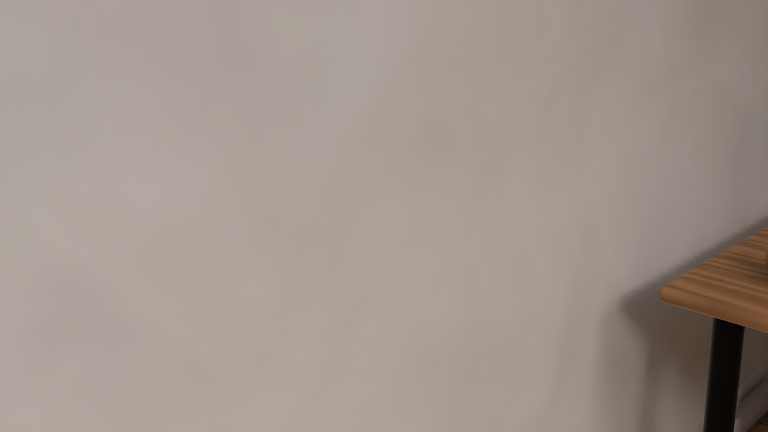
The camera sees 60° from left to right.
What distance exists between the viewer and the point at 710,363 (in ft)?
4.216

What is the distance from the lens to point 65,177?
0.673 metres

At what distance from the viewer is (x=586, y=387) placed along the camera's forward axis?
1418 mm

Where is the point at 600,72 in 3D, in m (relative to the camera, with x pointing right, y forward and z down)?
(0.401, 1.235, -0.266)

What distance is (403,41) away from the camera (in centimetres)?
92.0

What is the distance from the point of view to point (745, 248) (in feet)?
4.645

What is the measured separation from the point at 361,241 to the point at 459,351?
311mm

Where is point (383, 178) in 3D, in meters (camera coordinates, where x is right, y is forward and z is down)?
(-0.001, 0.944, -0.053)

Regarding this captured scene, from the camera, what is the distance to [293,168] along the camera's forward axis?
84.4cm

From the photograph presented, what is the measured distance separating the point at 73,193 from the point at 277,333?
318 millimetres

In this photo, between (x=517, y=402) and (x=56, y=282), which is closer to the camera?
(x=56, y=282)

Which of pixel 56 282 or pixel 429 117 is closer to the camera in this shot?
pixel 56 282

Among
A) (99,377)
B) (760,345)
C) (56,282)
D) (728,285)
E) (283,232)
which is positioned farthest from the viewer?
(760,345)

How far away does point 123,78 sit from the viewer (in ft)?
2.266

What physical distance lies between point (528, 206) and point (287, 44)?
1.819 feet

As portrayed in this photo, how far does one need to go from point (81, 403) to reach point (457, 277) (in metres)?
0.585

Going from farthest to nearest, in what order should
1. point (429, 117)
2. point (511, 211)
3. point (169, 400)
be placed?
1. point (511, 211)
2. point (429, 117)
3. point (169, 400)

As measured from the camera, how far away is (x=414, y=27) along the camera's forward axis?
3.046 feet

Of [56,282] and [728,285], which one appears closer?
[56,282]

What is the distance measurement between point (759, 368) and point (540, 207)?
135.2cm

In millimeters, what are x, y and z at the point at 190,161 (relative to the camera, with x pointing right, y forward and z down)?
(-219, 755, -62)

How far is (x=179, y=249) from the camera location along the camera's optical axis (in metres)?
0.766

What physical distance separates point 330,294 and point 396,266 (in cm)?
12.1
